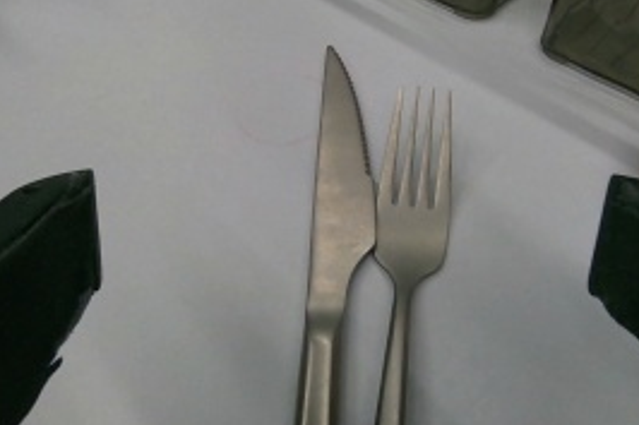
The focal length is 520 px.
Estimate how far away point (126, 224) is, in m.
0.18
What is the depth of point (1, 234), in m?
0.06
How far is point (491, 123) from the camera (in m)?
0.19
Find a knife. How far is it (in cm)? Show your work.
Position in the image: (344, 188)
Edge pixels: (312, 242), (370, 246)
Size in pixels = √((370 − 312)² + (246 − 242)²) = 58 px
Real size ≈ 1.8 cm
Distance = focal length × real size ÷ size in pixels = 520 × 1.8 ÷ 58 = 16.1 cm
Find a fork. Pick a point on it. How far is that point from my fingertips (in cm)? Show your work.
Where the fingertips would meet: at (331, 188), depth ≈ 11.2 cm
Fork: at (411, 207), depth ≈ 17.1 cm
Ahead = object depth − fingertip depth = 17.1 − 11.2 = 5.9 cm
Right of the fingertips ≈ 3.1 cm
Down from the fingertips ≈ 1.1 cm
Total distance = √(ahead² + right² + down²) = √(5.9² + 3.1² + 1.1²) = 6.8 cm
